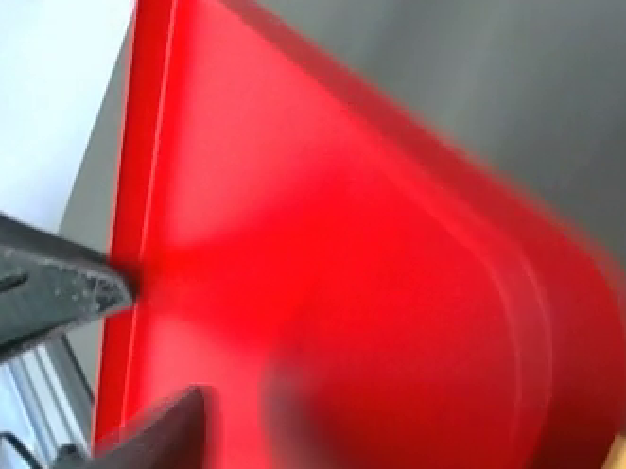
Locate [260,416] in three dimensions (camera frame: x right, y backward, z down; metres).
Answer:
(-0.011, -0.156, 0.039)

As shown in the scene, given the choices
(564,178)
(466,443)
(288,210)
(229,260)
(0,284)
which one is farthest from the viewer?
(564,178)

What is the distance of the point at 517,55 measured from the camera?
1.002 feet

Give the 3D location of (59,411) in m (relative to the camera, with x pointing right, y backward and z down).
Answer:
(-0.211, -0.617, 0.148)

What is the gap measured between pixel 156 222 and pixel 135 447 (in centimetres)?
15.0

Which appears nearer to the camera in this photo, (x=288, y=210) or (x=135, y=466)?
(x=135, y=466)

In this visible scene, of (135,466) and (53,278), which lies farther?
(53,278)

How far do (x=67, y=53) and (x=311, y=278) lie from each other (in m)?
0.555

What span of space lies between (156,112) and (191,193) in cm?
4.4

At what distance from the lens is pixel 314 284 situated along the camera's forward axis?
133 mm

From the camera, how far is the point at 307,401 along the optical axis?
134 millimetres

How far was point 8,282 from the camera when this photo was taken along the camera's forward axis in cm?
24.9

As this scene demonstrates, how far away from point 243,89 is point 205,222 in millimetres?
41

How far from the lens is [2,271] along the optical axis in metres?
0.246

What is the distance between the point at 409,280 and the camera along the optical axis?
10.4 centimetres

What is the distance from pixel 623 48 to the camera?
27.0 centimetres

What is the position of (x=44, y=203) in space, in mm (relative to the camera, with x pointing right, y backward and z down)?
(-250, -708, -28)

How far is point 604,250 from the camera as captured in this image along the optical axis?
26.9 cm

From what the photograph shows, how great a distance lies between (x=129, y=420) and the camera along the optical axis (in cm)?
27.2

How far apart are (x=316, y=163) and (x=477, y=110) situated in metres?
0.200

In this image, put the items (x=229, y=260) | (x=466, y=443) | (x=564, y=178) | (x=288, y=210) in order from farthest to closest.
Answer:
(x=564, y=178), (x=229, y=260), (x=288, y=210), (x=466, y=443)

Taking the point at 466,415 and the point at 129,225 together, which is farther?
the point at 129,225

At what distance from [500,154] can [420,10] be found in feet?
0.277
